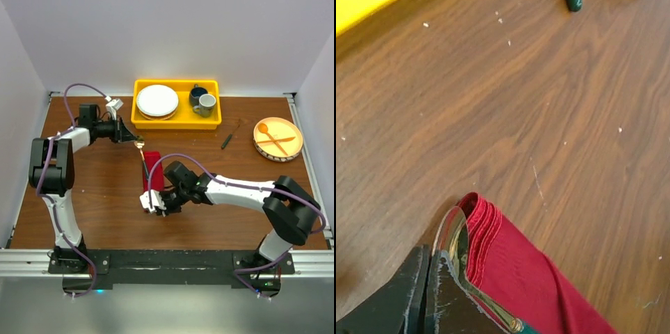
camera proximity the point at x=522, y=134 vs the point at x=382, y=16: the point at x=382, y=16
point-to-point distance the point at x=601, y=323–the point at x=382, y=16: 27.5cm
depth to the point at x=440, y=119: 26.2cm
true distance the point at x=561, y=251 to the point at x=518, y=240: 6.1cm
